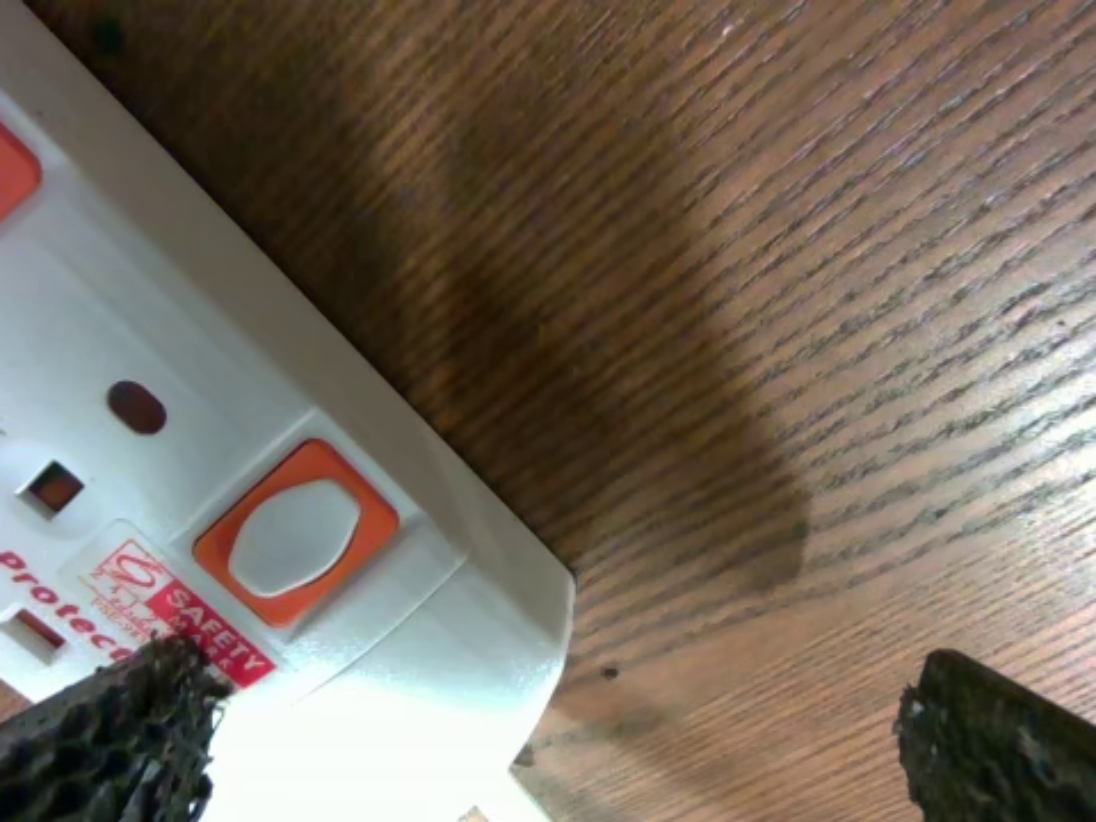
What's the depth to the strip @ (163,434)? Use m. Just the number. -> 0.085
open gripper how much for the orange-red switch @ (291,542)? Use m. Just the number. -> 0.022
